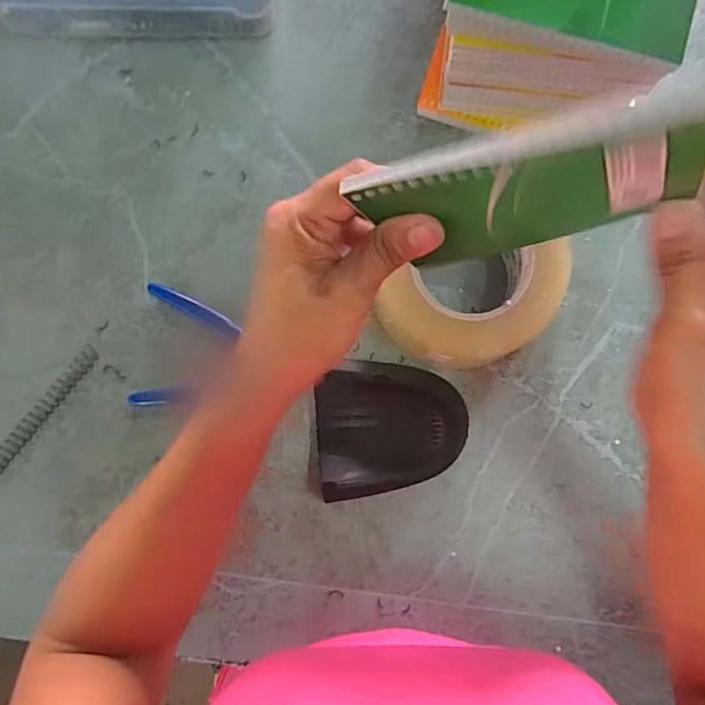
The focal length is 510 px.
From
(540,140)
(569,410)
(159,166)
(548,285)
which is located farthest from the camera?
(159,166)

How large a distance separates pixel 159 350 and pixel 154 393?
3.2cm

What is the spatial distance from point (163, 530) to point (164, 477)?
0.098 feet

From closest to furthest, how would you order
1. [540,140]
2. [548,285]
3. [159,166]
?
[540,140] → [548,285] → [159,166]

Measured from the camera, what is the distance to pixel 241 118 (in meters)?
0.420

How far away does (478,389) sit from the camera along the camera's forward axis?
37.5 centimetres

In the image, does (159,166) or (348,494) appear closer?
(348,494)

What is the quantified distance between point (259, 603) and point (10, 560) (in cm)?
18.9

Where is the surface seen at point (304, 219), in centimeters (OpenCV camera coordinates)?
(-1.9, -5.3, 22.7)

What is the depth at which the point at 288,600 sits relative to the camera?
0.356 m

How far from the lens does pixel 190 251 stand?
40.0 centimetres

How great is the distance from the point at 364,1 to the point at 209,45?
124mm

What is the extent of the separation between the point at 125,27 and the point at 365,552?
422 millimetres

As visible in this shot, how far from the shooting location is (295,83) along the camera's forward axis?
1.399 ft

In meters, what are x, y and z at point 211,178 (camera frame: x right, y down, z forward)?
(-0.103, -0.124, 0.412)

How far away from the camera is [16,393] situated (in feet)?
1.272

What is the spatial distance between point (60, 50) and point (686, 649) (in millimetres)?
593

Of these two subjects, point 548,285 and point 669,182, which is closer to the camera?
point 669,182

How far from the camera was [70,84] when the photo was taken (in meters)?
0.429

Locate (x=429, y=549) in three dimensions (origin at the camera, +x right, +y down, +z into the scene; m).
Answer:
(0.058, 0.149, 0.357)

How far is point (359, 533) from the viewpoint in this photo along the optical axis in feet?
1.181

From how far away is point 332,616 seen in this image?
0.352 metres

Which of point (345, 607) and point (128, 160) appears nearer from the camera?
point (345, 607)
